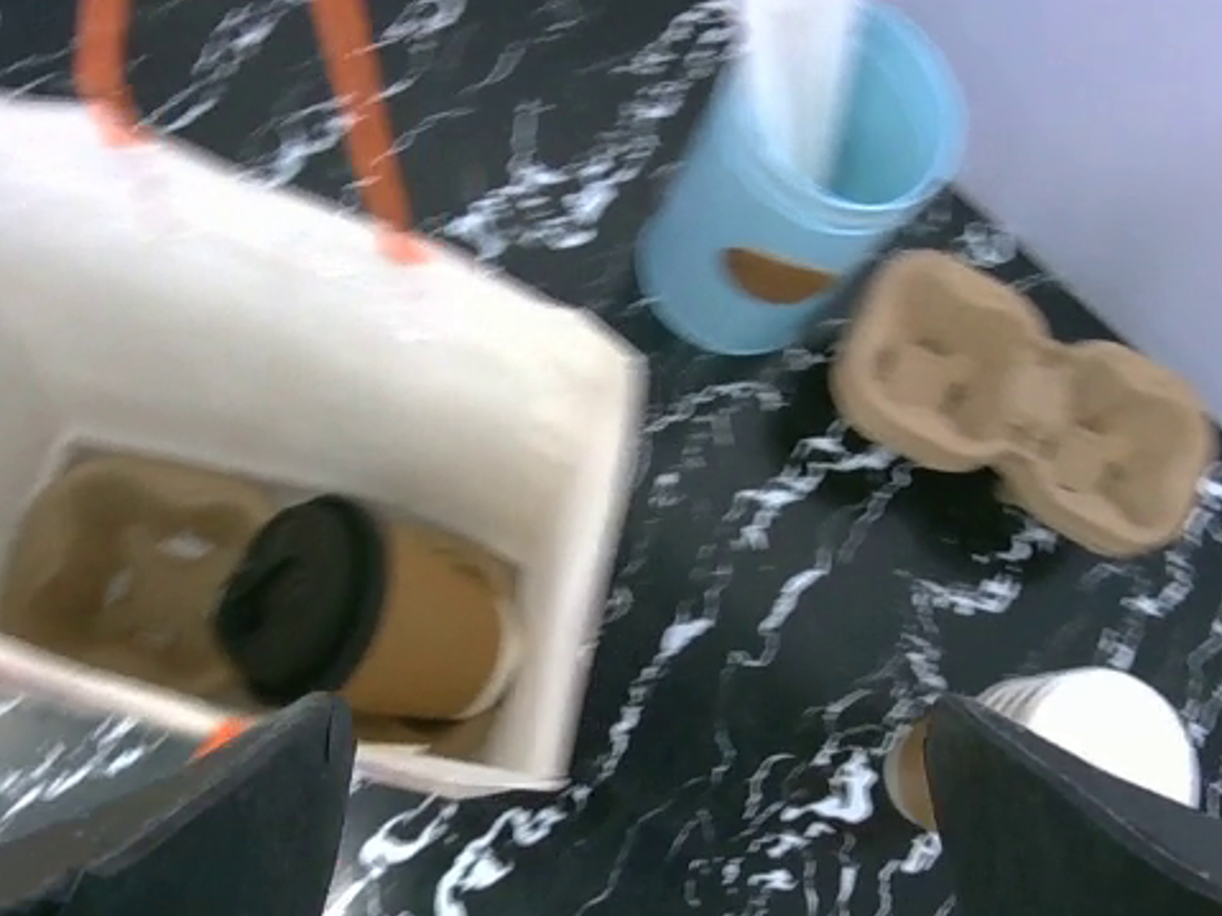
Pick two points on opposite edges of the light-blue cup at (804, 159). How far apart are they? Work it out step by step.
True size ≈ 18.7 cm
Opposite edges: (658, 313), (922, 36)
Size in pixels = √((922 − 658)² + (313 − 36)²) = 383 px
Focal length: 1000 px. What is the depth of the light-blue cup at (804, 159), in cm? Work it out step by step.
Distance = focal length × true size / size in pixels = 1000 × 18.7 / 383 = 48.8 cm
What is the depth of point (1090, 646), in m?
0.597
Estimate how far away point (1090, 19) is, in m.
0.499
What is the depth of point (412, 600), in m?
0.380
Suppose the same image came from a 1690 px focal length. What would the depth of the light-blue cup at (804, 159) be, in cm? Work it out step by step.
Distance = focal length × true size / size in pixels = 1690 × 18.7 / 383 = 82.5 cm
